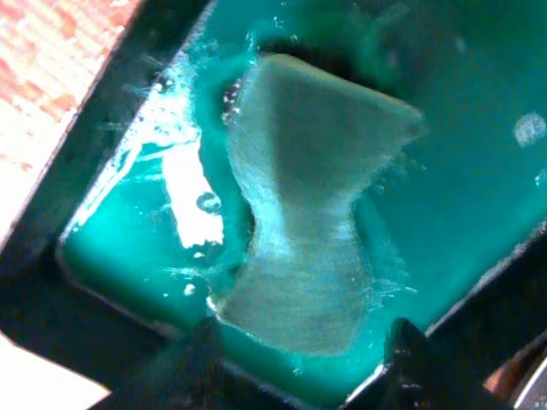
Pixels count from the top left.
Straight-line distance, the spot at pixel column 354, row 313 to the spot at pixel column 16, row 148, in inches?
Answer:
approx. 6.3in
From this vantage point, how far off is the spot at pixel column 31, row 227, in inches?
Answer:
approx. 5.7in
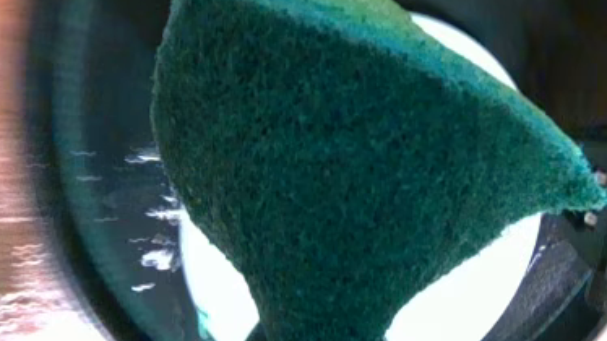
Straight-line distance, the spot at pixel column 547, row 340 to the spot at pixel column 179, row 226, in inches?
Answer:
approx. 9.3in
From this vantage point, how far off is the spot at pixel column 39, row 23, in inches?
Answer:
approx. 8.2in
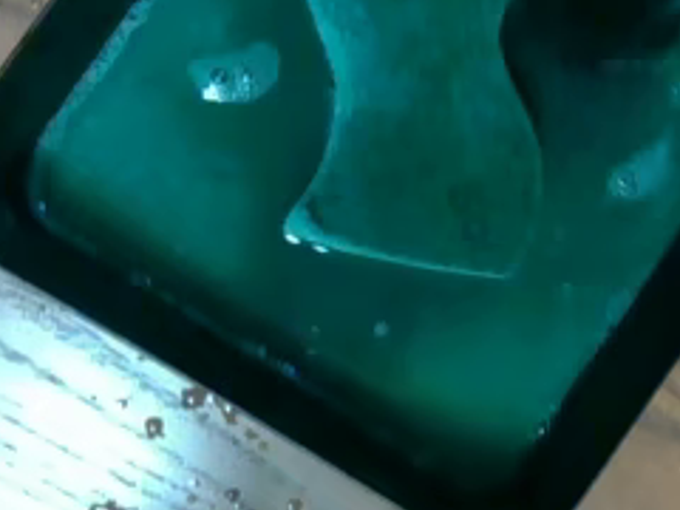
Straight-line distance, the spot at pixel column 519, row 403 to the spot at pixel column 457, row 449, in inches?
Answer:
approx. 1.0in
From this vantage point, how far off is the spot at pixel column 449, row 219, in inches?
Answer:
approx. 10.1in
